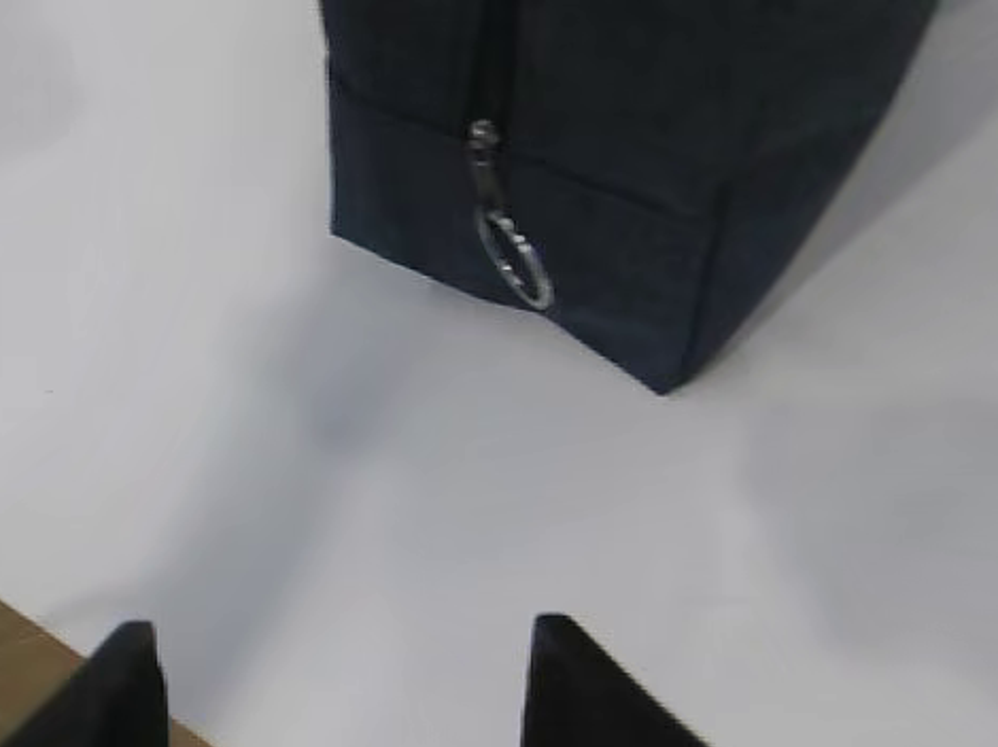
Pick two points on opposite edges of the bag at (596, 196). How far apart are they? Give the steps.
True span ≈ 13.0 cm
Opposite edges: (334, 196), (831, 196)
Span in pixels = 831 - 334 = 497 px
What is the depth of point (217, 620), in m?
0.340
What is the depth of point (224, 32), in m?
0.461
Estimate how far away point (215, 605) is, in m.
0.343
